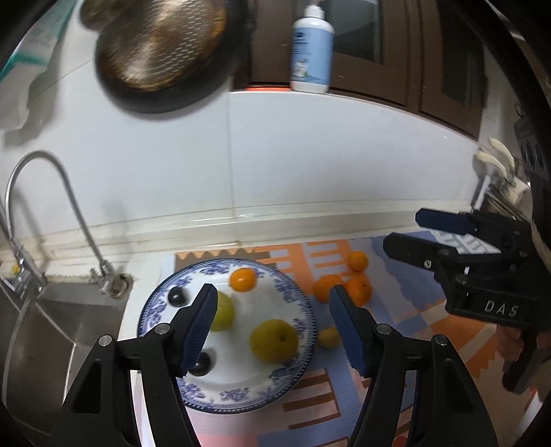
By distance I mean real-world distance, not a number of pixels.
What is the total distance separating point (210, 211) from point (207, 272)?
0.103 meters

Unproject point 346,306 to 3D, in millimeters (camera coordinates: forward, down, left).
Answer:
(91, 34, -34)

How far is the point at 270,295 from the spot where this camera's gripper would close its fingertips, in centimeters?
14.4

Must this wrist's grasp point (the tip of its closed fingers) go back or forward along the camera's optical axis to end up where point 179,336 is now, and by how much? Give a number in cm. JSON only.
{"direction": "back", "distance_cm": 6.0}

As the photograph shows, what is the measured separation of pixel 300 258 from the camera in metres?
0.331

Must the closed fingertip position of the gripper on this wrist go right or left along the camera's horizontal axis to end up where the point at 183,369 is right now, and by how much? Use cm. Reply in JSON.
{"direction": "left", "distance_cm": 3.2}

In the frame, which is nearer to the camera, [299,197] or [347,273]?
[347,273]

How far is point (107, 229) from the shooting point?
30.6 centimetres

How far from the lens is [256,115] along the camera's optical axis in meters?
0.259

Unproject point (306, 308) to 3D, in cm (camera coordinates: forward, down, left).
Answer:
(24.6, 9.2, -4.1)

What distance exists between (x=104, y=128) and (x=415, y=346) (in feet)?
1.314

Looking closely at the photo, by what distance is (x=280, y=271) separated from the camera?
0.311 metres

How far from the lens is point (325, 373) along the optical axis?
0.186 meters

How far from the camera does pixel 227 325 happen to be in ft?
0.706

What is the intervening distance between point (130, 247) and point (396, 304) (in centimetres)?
45.5

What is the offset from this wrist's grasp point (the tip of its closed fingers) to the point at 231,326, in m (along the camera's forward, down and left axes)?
(0.101, 0.076, 0.049)

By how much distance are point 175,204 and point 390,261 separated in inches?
14.86

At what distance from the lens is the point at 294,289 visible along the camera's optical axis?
0.270 metres

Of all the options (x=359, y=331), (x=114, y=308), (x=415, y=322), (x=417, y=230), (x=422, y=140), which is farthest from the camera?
(x=417, y=230)

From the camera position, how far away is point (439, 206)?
417 mm

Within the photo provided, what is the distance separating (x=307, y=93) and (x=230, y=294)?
300mm

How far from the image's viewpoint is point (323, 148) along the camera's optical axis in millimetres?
305

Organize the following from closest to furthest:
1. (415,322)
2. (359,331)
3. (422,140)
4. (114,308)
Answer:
(359,331) < (415,322) < (114,308) < (422,140)

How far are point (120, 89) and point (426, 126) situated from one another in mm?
510

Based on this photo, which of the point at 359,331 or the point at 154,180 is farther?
the point at 154,180

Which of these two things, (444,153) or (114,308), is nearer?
(114,308)

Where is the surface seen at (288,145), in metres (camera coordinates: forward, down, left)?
(0.294, -0.131, -0.023)
